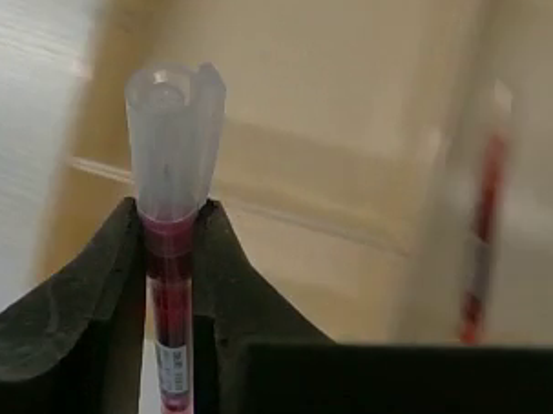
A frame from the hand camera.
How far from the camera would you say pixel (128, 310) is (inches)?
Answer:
It's about 3.5 inches away.
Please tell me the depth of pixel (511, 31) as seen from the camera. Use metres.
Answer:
Somewhere near 0.395 metres.
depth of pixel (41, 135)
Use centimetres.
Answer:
40.1 centimetres from the camera.
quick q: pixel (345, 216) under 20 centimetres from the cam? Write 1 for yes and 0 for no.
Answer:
0
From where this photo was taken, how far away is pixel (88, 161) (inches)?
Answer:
Roughly 13.7 inches from the viewpoint.
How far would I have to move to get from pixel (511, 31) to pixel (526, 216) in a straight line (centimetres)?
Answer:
Best guess: 10.0 centimetres.
